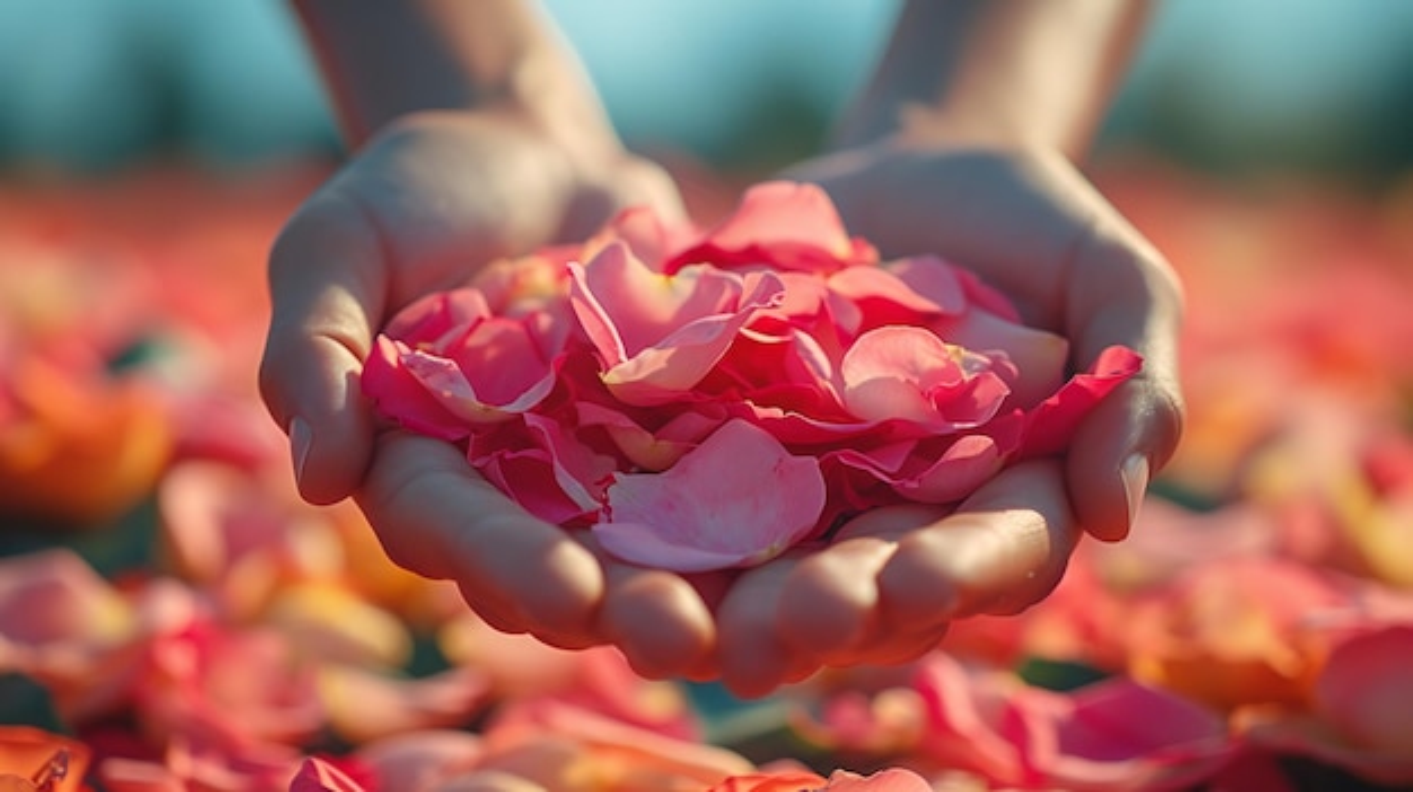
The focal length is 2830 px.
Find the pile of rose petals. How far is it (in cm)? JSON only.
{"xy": [730, 380], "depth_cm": 57.5}
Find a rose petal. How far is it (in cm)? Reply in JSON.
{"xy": [714, 504], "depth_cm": 54.2}
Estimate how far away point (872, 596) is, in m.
0.503
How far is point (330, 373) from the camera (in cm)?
55.8
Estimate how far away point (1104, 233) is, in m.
0.627
